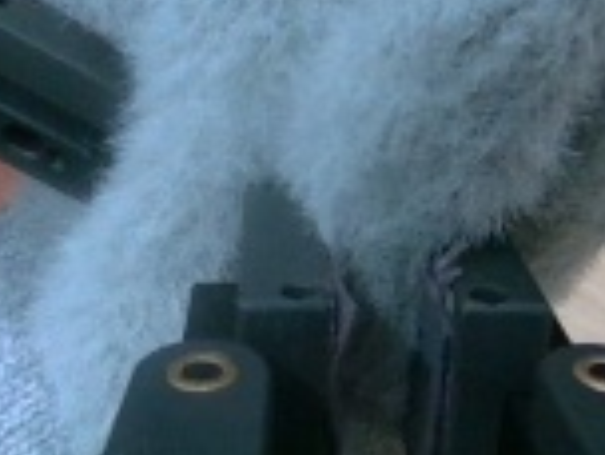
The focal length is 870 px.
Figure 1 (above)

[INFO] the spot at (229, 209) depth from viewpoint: 12.3 centimetres
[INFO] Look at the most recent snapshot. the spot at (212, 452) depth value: 6.1 centimetres
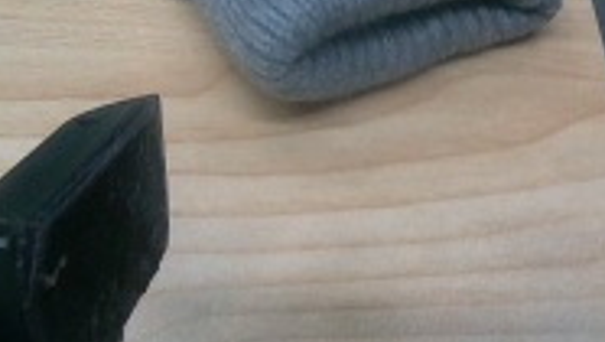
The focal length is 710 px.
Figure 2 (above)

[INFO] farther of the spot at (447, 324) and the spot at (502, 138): The spot at (502, 138)
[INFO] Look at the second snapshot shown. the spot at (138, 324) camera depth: 13.5 centimetres
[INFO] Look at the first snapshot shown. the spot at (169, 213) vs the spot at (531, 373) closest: The spot at (531, 373)
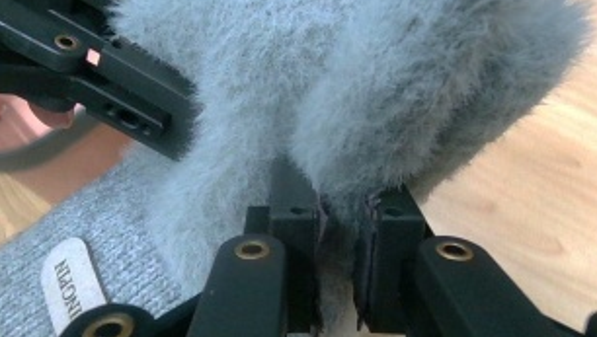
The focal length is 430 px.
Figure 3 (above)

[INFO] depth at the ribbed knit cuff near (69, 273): 15.7 centimetres
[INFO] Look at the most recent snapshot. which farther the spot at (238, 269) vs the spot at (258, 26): The spot at (258, 26)
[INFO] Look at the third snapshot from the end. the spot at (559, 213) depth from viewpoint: 9.8 centimetres
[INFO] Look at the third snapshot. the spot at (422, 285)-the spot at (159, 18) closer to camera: The spot at (422, 285)
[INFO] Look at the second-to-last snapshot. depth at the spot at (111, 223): 8.5 centimetres
